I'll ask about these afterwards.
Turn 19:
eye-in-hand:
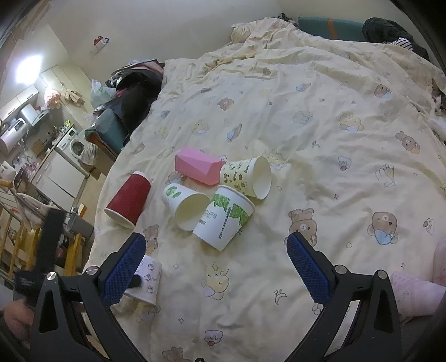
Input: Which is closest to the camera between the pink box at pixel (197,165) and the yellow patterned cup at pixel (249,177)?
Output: The yellow patterned cup.
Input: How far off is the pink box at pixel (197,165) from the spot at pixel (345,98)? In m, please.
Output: 0.410 m.
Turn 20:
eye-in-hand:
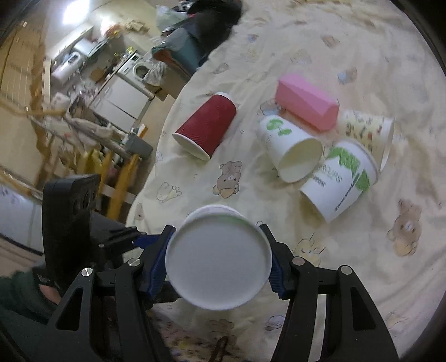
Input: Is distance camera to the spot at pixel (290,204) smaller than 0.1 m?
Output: No.
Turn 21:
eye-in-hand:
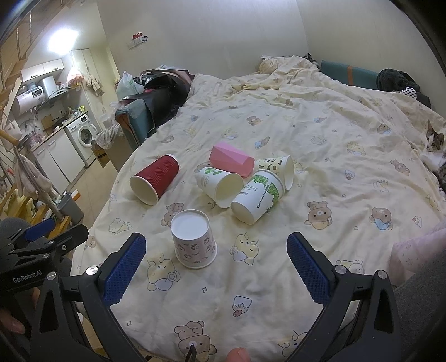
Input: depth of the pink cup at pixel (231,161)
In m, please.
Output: 0.378 m.
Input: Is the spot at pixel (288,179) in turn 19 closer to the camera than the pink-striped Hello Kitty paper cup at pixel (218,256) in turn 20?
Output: No.
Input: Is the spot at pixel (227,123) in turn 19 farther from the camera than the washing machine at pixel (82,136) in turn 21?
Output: No.
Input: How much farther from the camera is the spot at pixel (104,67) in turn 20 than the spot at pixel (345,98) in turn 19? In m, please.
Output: 1.658 m.
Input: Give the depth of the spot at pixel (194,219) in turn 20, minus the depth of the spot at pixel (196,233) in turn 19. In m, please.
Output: -0.141 m.
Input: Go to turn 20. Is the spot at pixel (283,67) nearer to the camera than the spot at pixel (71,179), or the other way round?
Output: The spot at pixel (71,179).
